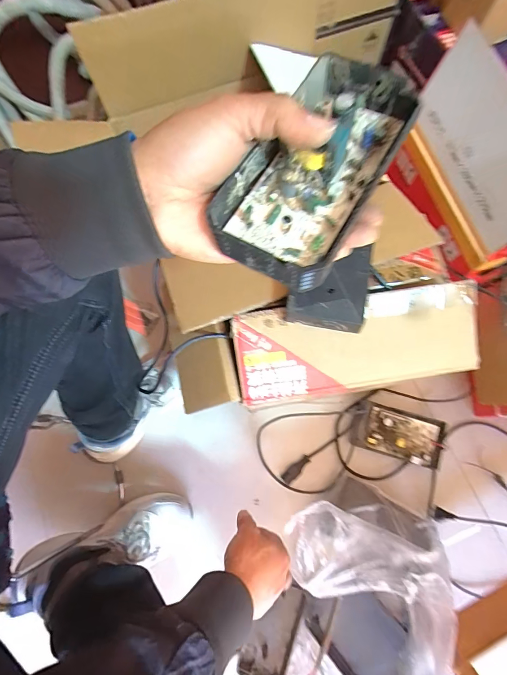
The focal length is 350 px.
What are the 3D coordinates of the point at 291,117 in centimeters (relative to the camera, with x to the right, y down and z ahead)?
(2.1, -12.2, 19.4)

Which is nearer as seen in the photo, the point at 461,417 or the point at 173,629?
the point at 173,629

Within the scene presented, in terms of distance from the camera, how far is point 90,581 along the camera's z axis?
1.533ft

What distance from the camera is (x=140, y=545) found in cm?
55.5

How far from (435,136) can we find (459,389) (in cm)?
47.0

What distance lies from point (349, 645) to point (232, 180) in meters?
0.767

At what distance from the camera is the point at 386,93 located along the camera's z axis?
25.4 centimetres

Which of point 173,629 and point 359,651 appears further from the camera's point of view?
point 359,651

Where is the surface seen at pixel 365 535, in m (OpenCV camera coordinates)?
(0.161, 0.285, 0.501)

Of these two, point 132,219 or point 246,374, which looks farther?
point 246,374

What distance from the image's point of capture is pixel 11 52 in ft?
2.252

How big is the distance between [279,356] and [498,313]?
0.364 m

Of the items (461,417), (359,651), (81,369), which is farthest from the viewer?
(461,417)

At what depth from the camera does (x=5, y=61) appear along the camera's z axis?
69.3 cm

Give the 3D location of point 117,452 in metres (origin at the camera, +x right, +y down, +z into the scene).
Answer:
(-0.261, 0.222, 0.671)

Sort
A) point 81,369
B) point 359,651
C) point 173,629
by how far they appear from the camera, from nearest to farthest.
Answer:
point 173,629, point 81,369, point 359,651

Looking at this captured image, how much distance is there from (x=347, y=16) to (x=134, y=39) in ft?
1.130

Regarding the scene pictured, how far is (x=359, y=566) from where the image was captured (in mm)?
452

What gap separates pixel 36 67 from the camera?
27.96 inches

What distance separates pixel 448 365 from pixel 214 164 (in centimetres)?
39.4

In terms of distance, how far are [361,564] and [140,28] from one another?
2.499 feet

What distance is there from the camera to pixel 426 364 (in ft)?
1.491

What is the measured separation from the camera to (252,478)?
2.271 ft
